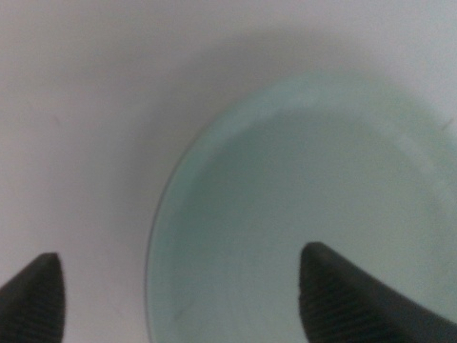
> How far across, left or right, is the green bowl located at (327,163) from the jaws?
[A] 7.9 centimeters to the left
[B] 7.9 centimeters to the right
B
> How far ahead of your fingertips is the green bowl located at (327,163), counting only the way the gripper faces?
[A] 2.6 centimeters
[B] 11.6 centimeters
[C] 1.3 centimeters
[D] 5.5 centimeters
B
